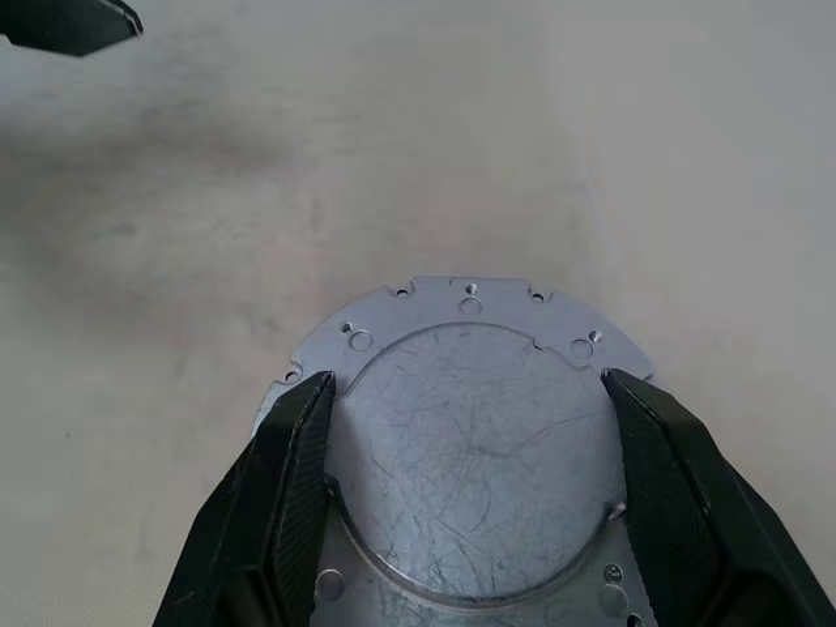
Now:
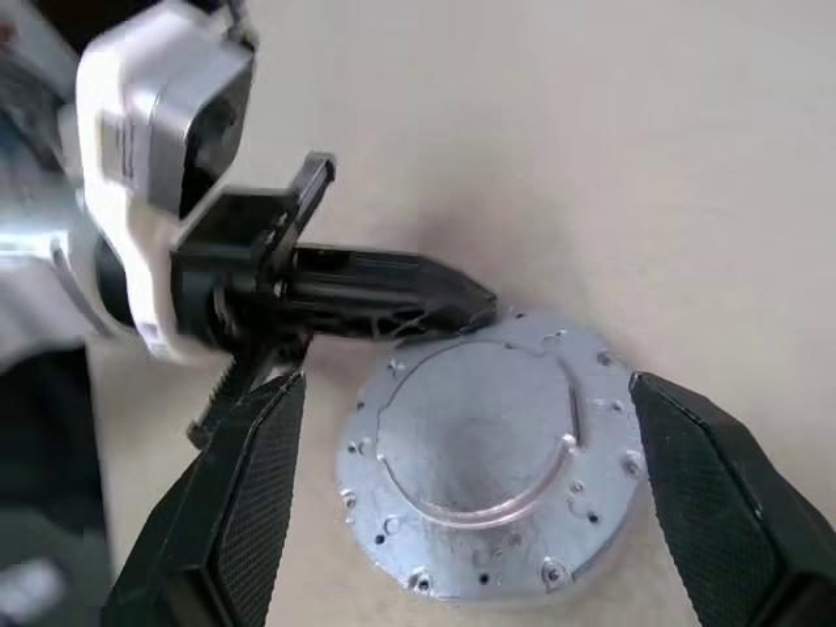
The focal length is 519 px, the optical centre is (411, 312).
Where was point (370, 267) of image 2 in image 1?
moved
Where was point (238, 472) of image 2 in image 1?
on the gripper
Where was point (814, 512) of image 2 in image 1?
on the gripper
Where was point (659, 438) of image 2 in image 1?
on the gripper
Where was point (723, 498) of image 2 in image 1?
on the gripper
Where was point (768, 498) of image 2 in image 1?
on the gripper
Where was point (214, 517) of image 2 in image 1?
on the gripper
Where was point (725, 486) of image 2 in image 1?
on the gripper
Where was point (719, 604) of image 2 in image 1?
on the gripper
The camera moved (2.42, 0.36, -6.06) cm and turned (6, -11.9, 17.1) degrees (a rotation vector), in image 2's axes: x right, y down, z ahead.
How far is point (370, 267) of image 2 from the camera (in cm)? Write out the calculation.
Match in image 1: it moved, so can't triangulate
Depth by eye: about 16.7 cm
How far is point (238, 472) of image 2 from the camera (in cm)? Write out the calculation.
Match in image 1: it moves with the camera, so can't triangulate
Depth by eye: about 7.1 cm
